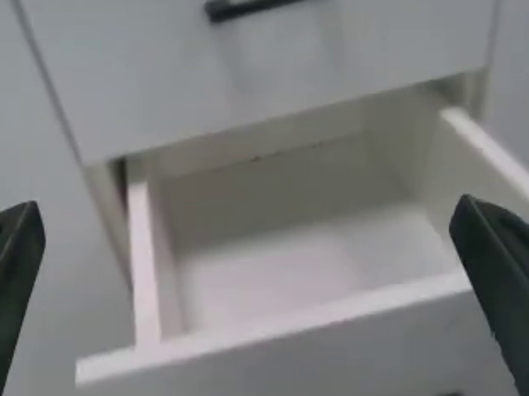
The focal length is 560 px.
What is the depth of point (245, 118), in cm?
48.8
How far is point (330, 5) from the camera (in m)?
0.437
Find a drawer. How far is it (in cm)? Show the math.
Pixel: (167, 77)
Edges: (38, 46), (485, 46)
Apparent span = 485 - 38 = 447 px
Real span ~ 37.7 cm
Depth = focal length * real span / apparent span = 560 * 37.7 / 447 = 47.2 cm
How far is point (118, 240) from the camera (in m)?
0.556
